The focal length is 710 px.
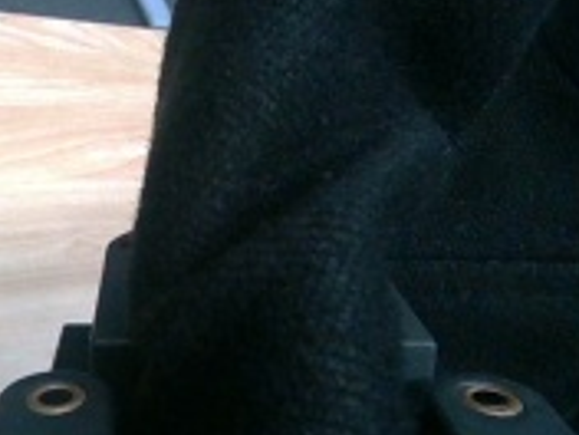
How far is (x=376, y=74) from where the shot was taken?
9.0cm

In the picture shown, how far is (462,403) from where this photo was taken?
0.259 feet

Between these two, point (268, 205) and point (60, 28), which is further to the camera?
point (60, 28)

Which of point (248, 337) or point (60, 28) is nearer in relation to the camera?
point (248, 337)

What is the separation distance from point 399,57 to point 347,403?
44 millimetres

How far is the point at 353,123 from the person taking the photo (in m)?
0.09

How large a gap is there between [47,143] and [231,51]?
34.0 centimetres

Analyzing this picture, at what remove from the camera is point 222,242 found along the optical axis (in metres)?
0.08

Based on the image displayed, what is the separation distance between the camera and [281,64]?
0.08m

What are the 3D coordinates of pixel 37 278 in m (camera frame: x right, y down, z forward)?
(-0.123, 0.030, 0.333)

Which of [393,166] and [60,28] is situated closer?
[393,166]

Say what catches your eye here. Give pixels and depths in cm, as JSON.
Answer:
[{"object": "cap", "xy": [291, 278], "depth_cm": 7.3}]

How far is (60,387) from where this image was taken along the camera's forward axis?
76mm

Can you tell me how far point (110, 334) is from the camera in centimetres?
8.4

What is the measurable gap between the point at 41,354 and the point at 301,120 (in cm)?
26.3

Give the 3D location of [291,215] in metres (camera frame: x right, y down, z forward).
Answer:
(0.000, 0.000, 0.079)

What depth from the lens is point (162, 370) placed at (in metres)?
0.08

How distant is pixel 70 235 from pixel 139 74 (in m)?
0.16
